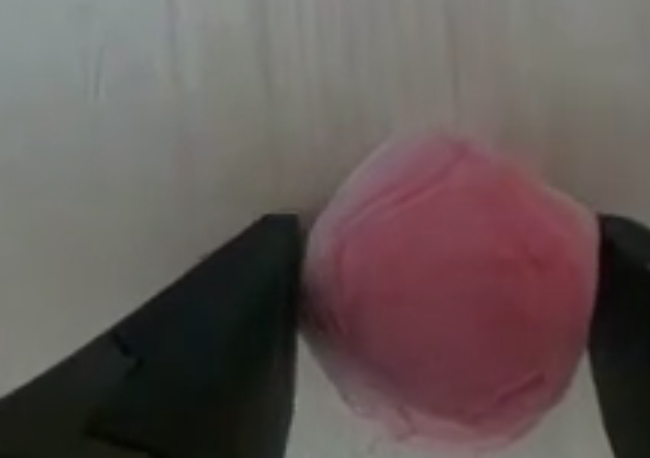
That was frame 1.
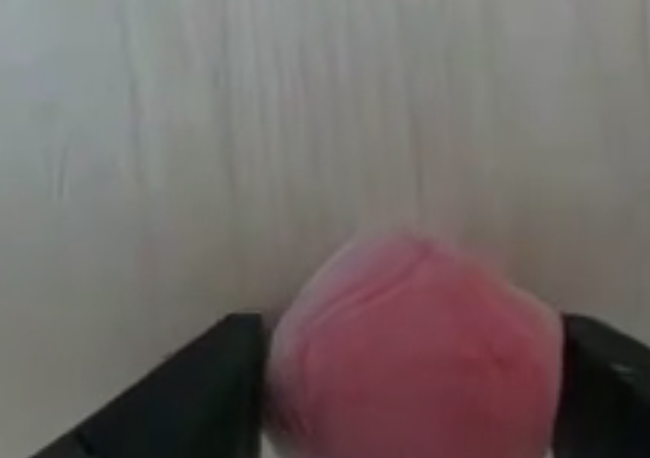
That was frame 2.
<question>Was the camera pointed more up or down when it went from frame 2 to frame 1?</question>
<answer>down</answer>
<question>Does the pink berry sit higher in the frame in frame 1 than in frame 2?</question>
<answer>yes</answer>
